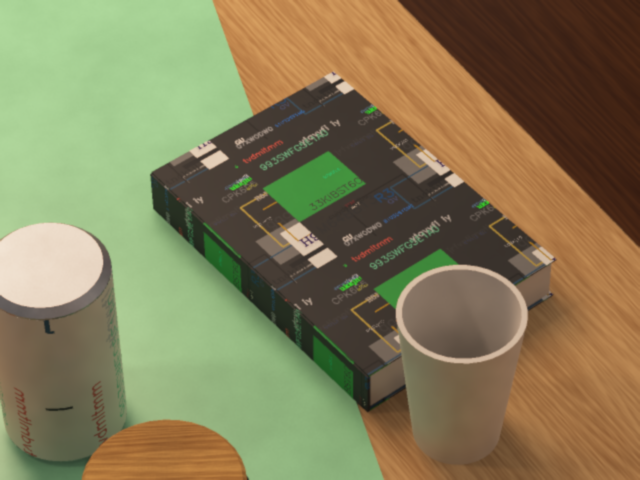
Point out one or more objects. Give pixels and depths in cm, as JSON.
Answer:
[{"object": "can", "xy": [59, 343], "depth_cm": 123.0}]

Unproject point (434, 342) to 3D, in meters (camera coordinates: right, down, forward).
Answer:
(0.060, 0.054, 1.298)

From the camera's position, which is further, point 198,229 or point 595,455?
point 198,229

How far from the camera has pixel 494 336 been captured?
1.288 m

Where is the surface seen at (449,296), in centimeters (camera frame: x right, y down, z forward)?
(6.7, 2.9, 128.0)

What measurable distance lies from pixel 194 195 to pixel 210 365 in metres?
0.106

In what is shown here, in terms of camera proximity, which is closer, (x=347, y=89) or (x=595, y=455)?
(x=595, y=455)

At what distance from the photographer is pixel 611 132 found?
8.456 ft

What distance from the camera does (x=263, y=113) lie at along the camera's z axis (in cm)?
144.2

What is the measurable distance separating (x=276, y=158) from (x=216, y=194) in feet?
0.145

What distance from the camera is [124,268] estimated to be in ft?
4.589

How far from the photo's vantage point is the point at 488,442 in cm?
129.4

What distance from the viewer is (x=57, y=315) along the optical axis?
47.87 inches

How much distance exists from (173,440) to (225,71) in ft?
1.276

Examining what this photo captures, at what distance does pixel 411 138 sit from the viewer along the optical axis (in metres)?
1.426

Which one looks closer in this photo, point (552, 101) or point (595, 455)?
point (595, 455)

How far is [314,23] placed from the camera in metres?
1.542

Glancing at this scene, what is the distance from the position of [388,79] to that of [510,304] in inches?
11.07
